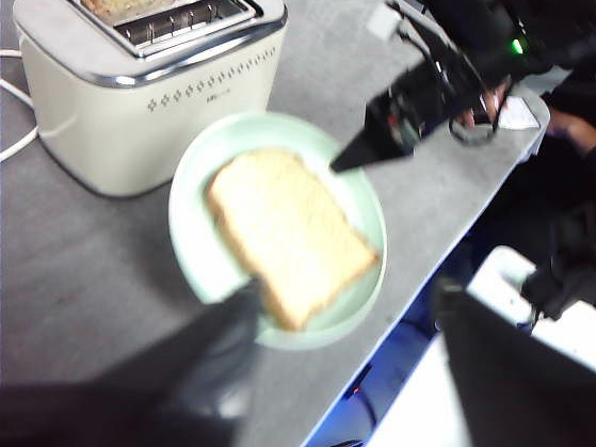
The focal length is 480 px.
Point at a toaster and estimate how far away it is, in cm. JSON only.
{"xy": [140, 95], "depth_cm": 41.7}
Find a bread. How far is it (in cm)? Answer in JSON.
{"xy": [289, 235], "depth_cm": 42.5}
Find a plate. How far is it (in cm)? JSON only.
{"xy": [200, 204], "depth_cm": 42.1}
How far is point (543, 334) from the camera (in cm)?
58.7
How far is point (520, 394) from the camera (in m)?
0.083
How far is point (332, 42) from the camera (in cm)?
84.1
